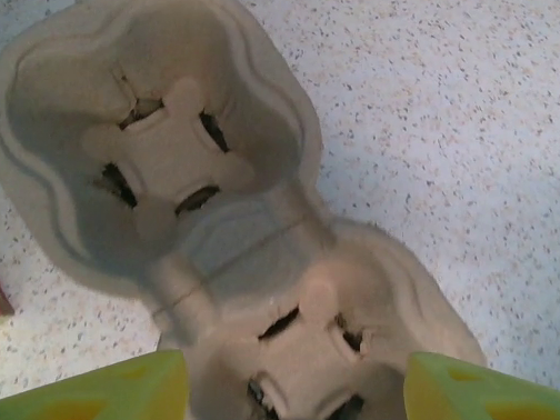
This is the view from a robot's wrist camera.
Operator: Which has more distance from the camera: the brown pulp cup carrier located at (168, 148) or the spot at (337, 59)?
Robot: the spot at (337, 59)
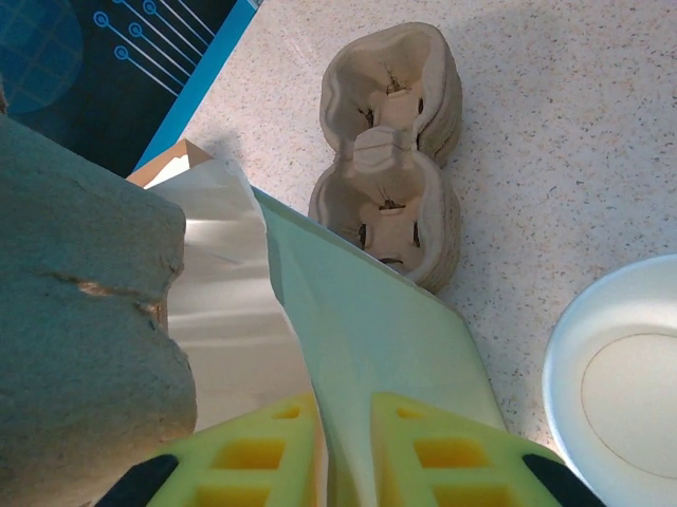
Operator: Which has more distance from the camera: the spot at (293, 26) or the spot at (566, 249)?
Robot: the spot at (293, 26)
